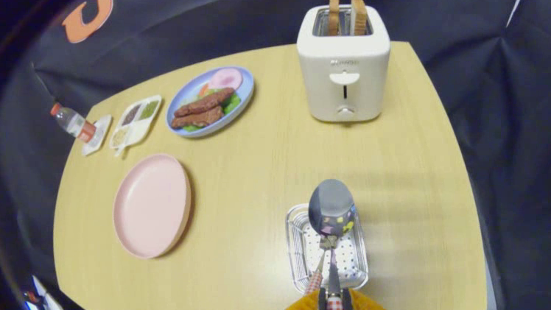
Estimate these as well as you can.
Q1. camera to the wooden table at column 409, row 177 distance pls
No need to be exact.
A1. 32 centimeters.

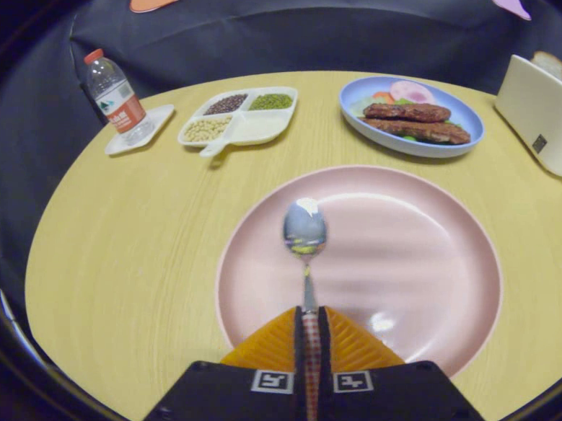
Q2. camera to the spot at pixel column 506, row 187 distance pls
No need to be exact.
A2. 18 centimeters.

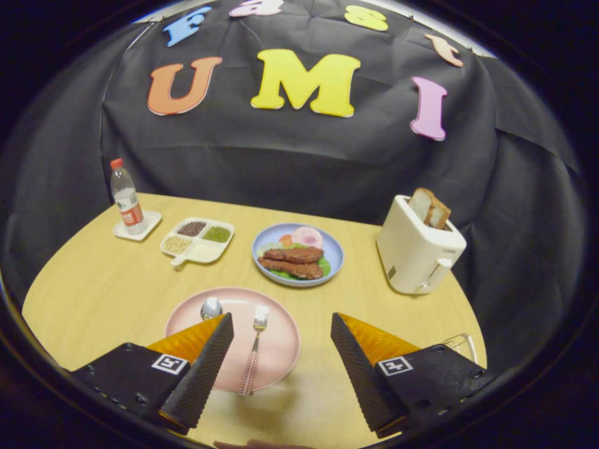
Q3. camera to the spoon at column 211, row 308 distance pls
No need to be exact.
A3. 28 centimeters.

